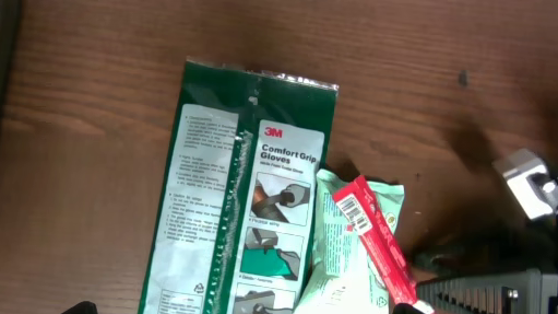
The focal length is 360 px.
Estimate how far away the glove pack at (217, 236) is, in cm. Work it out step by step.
Real size ~ 13.0 cm
Endpoints: (155, 226), (309, 251)
Size in the image = sqrt((309 - 155)**2 + (251 - 226)**2) = 156 px
Distance from the camera = focal length * real size / size in the image = 360 * 13.0 / 156 = 30.0 cm
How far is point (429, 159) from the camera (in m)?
0.331
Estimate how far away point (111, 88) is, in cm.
30.6
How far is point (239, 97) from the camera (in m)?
0.308
